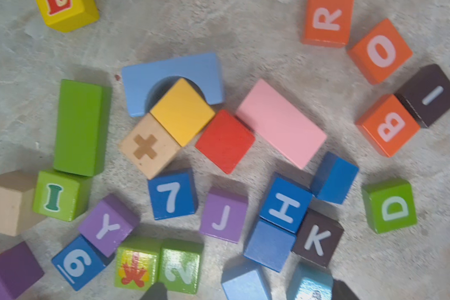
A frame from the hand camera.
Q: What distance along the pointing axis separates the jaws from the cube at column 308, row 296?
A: It's 65 mm.
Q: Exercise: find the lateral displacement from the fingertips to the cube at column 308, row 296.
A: 40 mm right, approximately.
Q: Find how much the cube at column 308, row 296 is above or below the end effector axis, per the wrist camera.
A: A correction of 98 mm down.
